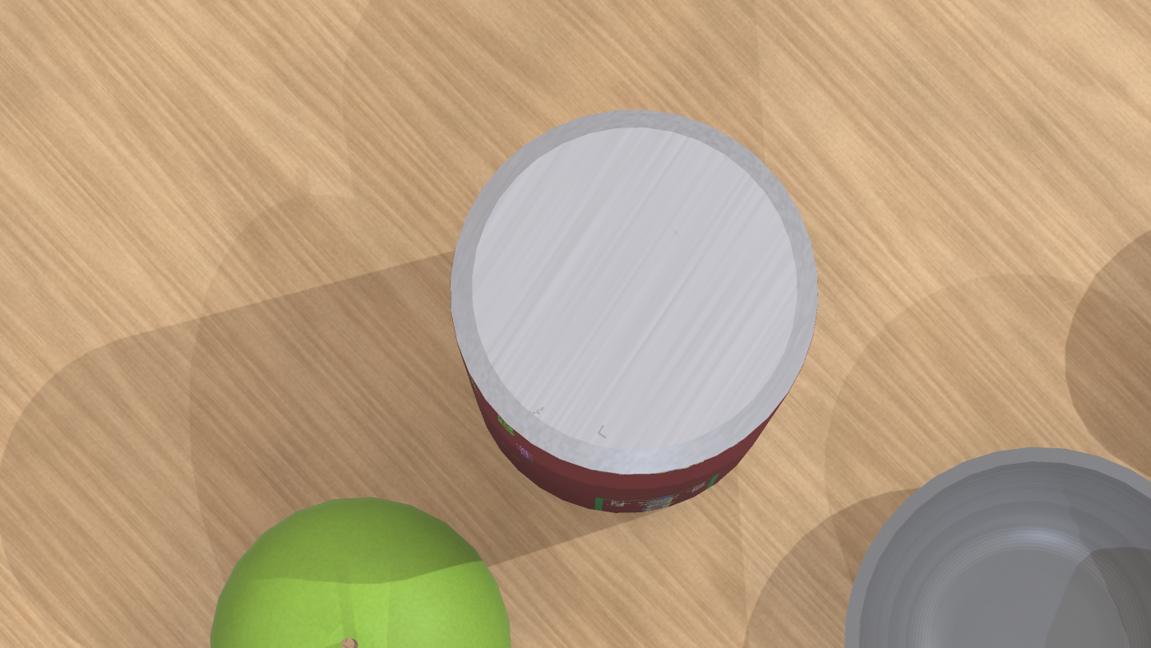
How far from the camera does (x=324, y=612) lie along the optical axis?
2.022 feet

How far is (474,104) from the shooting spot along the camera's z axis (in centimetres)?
68.5

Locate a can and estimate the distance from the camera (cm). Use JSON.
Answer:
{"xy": [631, 307], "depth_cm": 55.7}

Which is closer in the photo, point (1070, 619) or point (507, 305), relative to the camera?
point (507, 305)

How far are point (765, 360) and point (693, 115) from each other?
140 mm

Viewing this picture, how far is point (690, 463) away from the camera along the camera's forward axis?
0.557 m

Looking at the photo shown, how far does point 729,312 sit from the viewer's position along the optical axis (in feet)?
1.827

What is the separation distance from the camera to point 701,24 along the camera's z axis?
0.688 meters

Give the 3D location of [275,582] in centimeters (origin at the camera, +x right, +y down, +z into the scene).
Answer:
(-5.9, 5.1, 62.2)

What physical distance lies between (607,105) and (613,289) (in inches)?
5.30

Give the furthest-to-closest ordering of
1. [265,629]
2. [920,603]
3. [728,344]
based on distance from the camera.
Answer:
[920,603] → [265,629] → [728,344]

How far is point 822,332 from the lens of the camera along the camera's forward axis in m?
0.679

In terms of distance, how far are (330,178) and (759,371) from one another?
159 millimetres

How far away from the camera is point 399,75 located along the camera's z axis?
2.251 feet

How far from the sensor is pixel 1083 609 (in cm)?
66.8

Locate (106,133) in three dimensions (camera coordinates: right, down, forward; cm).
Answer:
(-10.3, -4.2, 68.5)

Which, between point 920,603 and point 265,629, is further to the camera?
point 920,603

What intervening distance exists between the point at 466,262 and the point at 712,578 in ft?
0.459
